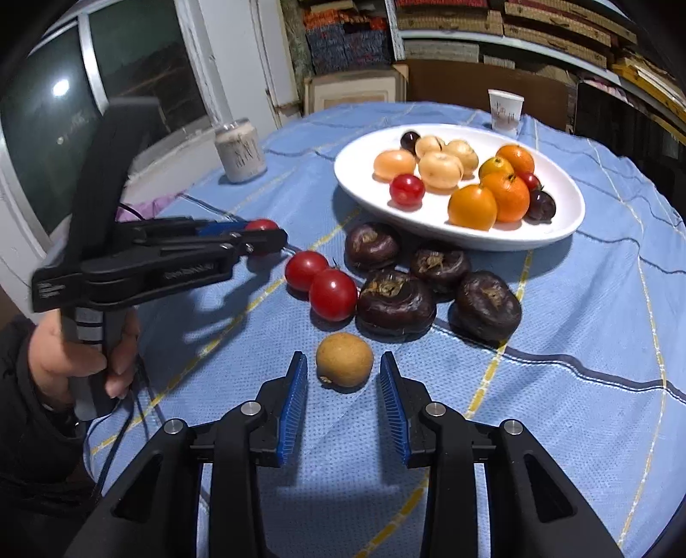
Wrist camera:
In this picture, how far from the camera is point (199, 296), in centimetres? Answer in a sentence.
From the lens, point (199, 296) is about 20.1 centimetres away.

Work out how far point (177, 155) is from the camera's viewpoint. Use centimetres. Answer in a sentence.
Measured from the camera, point (177, 155) is 97.2 centimetres away.

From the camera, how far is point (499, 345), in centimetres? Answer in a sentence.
In this image, the depth of point (499, 345) is roughly 13.5 centimetres.

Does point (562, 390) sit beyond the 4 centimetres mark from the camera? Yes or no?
yes

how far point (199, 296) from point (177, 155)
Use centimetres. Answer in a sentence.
Going straight from point (199, 296) to point (177, 155) covers 123.7 centimetres.

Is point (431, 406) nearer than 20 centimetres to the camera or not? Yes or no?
yes

